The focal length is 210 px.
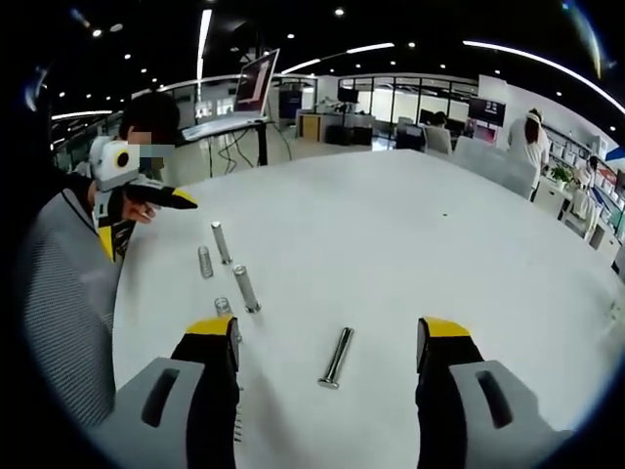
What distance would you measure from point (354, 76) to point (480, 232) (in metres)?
5.711

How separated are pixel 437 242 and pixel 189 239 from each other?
400 mm

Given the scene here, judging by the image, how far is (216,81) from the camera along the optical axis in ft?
11.760

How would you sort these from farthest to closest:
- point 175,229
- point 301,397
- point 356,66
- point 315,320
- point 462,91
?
point 356,66 → point 462,91 → point 175,229 → point 315,320 → point 301,397

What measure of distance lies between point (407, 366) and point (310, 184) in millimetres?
424

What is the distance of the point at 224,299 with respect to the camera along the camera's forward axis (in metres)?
0.196

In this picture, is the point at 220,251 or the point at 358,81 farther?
the point at 358,81

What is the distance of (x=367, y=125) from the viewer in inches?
165.84

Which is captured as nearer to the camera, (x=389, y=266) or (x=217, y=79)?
(x=389, y=266)

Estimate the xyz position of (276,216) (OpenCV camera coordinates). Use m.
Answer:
(-0.074, -0.025, 0.351)

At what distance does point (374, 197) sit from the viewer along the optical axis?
0.427 metres

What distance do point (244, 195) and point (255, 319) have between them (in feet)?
1.021

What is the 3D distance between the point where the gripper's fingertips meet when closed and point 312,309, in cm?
7.4

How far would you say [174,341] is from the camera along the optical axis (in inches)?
5.73

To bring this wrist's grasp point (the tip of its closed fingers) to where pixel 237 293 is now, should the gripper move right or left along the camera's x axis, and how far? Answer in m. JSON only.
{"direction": "left", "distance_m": 0.095}

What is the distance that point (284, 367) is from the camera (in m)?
0.142

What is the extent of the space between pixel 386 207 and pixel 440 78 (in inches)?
202.67

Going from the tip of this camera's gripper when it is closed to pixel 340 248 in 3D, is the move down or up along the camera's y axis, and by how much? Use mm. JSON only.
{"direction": "up", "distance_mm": 38}

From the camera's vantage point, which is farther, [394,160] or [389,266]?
[394,160]

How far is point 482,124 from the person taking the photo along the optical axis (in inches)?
88.35

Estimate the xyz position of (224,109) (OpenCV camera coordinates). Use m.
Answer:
(-2.277, -2.872, 3.921)

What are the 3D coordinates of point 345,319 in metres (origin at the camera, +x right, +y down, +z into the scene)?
(0.024, 0.086, 0.186)

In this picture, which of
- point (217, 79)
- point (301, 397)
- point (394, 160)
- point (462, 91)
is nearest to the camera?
point (301, 397)

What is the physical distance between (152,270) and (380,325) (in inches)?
12.06

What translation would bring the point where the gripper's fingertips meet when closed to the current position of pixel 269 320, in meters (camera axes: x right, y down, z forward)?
(-0.053, 0.025, 0.056)

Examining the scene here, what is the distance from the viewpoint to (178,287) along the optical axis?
8.07 inches

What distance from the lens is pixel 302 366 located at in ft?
0.473
